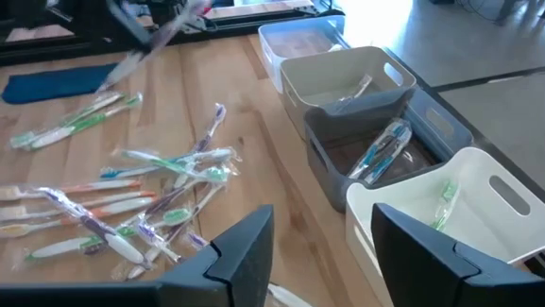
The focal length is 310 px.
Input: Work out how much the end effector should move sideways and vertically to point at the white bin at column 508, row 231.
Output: Right: 239 millimetres / down: 145 millimetres
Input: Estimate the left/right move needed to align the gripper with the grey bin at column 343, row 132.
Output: Right: 56 millimetres
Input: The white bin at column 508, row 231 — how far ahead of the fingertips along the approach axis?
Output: 219 millimetres
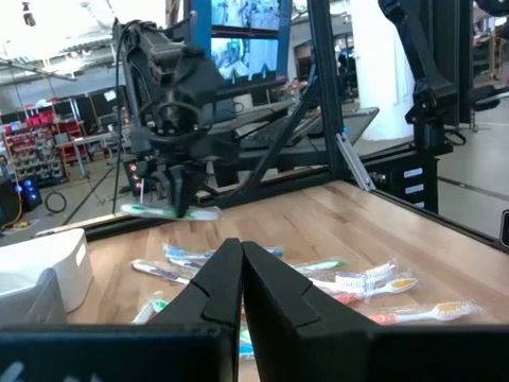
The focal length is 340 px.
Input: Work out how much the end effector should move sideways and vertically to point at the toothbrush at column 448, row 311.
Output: Right: 212 millimetres / down: 156 millimetres
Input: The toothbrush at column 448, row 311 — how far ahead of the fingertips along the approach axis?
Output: 165 millimetres
